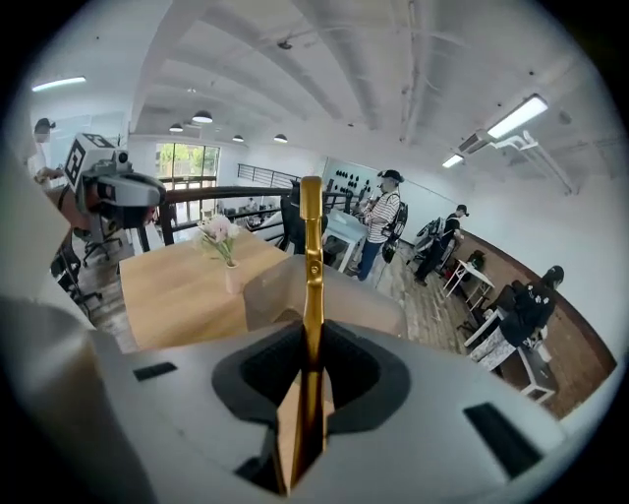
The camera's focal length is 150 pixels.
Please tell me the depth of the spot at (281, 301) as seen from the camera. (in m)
Looks like 0.508 metres.
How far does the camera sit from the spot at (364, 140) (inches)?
It's roughly 180.4 inches from the lens.
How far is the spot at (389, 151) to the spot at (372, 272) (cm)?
roughly 462.6 centimetres
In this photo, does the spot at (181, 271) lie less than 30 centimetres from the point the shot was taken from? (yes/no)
No.
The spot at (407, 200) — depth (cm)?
Approximately 468.4 centimetres.
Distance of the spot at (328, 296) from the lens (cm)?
Roughly 48.4 centimetres from the viewpoint.
